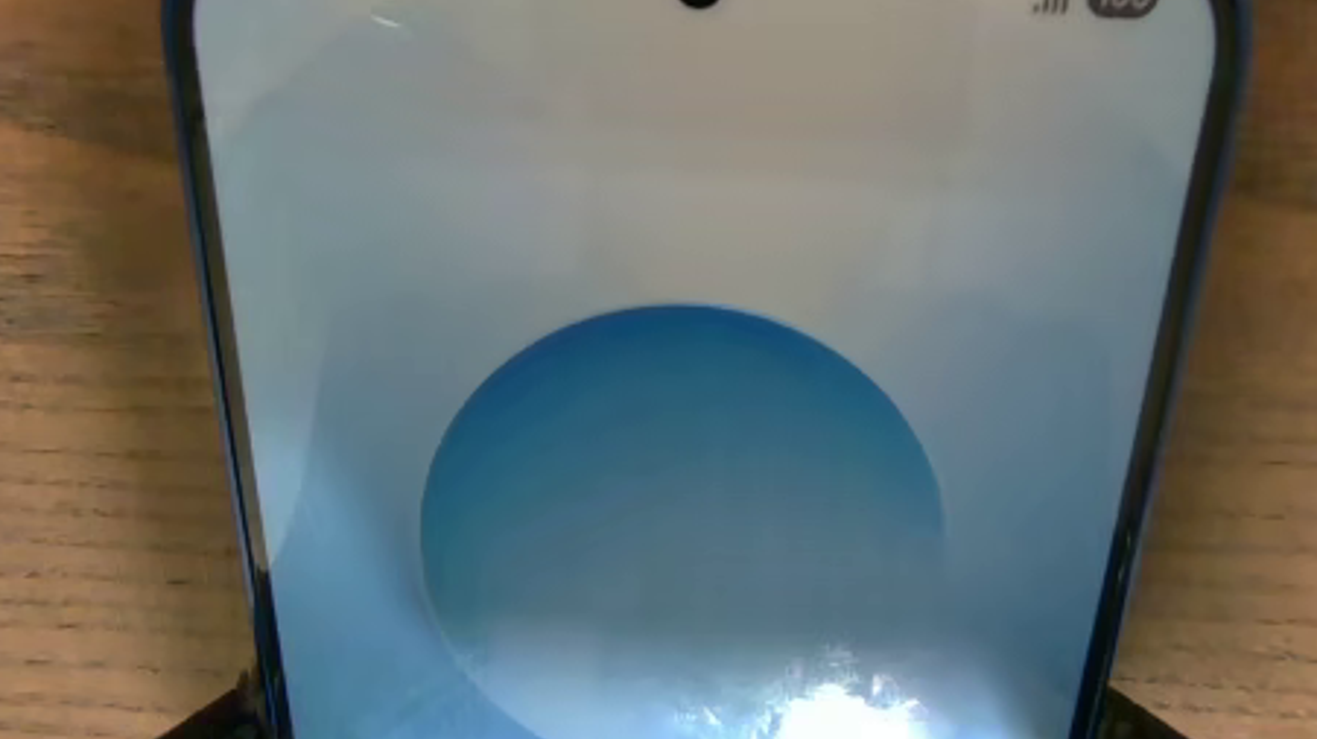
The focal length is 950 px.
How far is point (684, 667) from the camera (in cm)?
8.4
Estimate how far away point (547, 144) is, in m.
0.068
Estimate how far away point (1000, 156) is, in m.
0.068
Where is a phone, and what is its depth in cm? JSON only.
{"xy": [705, 188], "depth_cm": 6.9}
